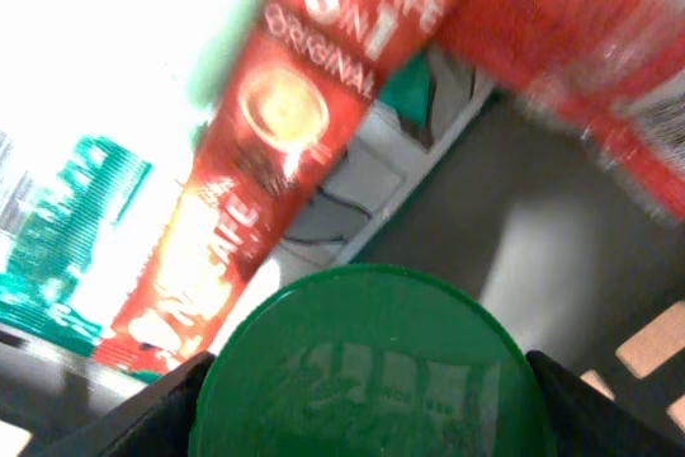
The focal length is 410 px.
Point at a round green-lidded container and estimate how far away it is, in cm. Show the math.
Pixel: (369, 367)
Edge pixels: (216, 361), (525, 361)
Span in the image = 525 − 216 = 309 px
Physical span ≈ 5.9 cm
Distance = focal length × physical span ÷ span in the image = 410 × 5.9 ÷ 309 = 7.8 cm
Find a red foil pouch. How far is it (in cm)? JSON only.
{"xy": [327, 46], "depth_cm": 8.3}
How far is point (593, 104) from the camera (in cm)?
10.0
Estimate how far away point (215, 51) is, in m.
0.088
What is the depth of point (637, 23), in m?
0.083
